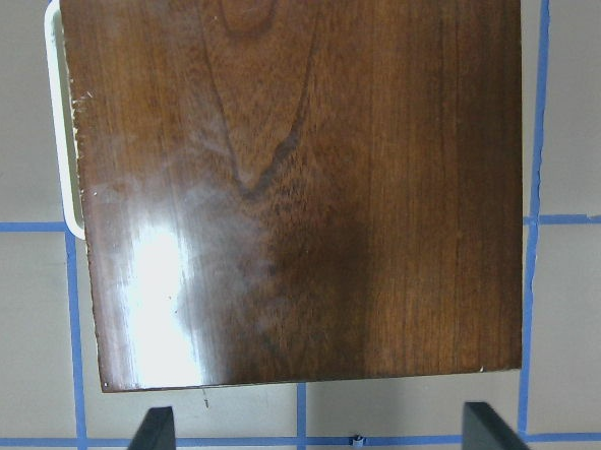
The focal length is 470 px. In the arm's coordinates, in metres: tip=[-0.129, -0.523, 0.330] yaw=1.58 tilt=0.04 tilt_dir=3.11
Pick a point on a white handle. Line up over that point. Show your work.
White handle: pixel (59, 93)
Going straight down, the gripper lands at: (300, 325)
Offset right in the picture ≈ -0.161 m
Offset up in the picture ≈ 0.154 m
Picture right, in the arm's axes = (cos(yaw), sin(yaw)) = (cos(1.58), sin(1.58)) = (-0.009, 1.000)
Picture up, in the arm's axes = (-sin(yaw), cos(yaw)) = (-1.000, -0.009)
Move = offset right * picture right + offset up * picture up = -0.161 * (-0.009, 1.000) + 0.154 * (-1.000, -0.009) = (-0.153, -0.162) m
New position = tip + move = (-0.129, -0.523) + (-0.153, -0.162) = (-0.282, -0.685) m
Length of the move = sqrt((-0.153)^2 + (-0.162)^2) = 0.223 m
Lined up before moving (within 0.02 m)? 0.223 >= 0.02, so no
